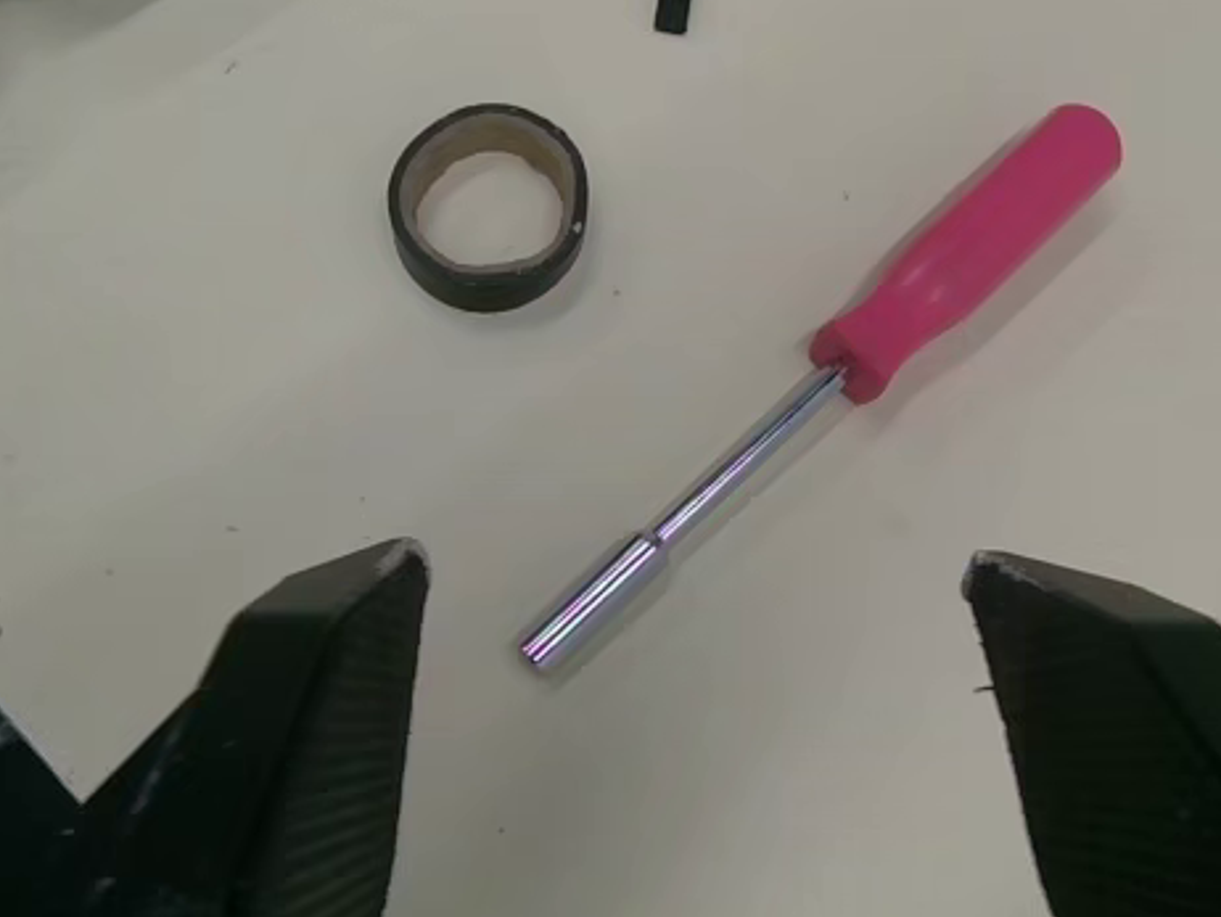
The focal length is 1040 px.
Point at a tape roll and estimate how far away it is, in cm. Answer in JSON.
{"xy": [484, 128], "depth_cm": 22.1}
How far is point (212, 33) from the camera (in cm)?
22.1
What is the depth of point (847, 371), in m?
0.221
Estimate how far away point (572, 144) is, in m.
0.218
